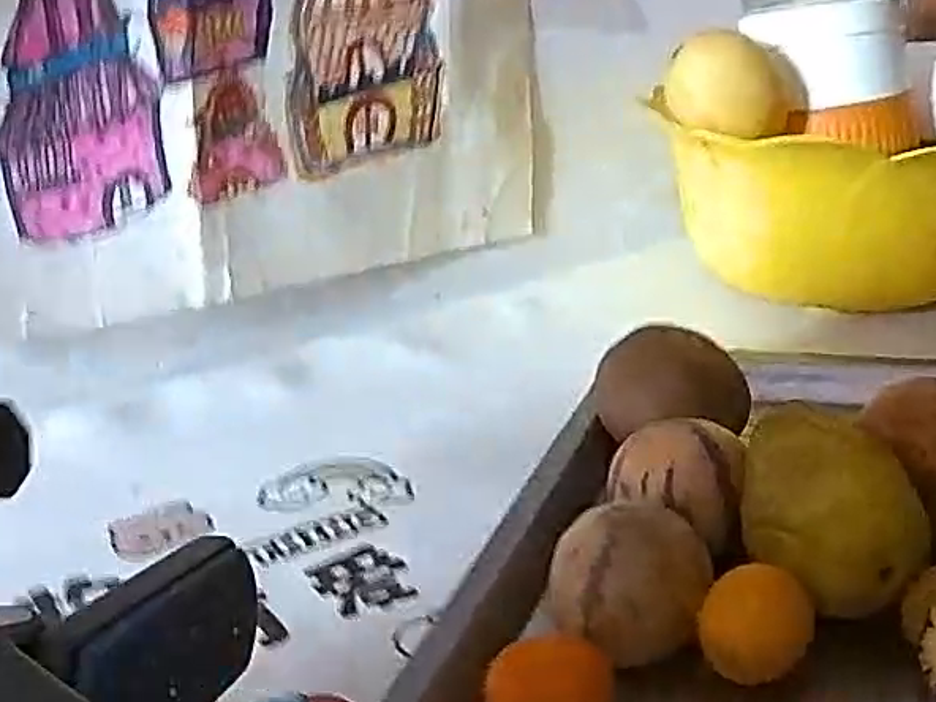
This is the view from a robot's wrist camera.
- Is the yellow bowl near (794, 218) closest to the right or left edge of the photo? Format: JSON
- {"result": "right"}
- If someone accidentally deleted half the image and the pale yellow round fruit near (723, 83) survived, which half went, right or left? Format: JSON
- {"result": "left"}
